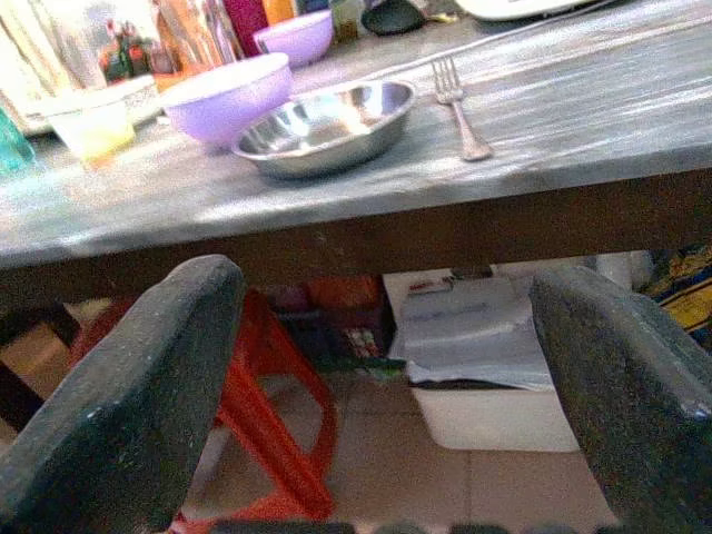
Find a fork and give the pixel.
=> (x=458, y=106)
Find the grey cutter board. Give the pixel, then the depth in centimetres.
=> I can't find the grey cutter board in this picture.
What depth would a depth sensor at the camera report for the white storage box at (x=488, y=355)?
=> The camera is 71.7 centimeters from the white storage box at (x=488, y=355).
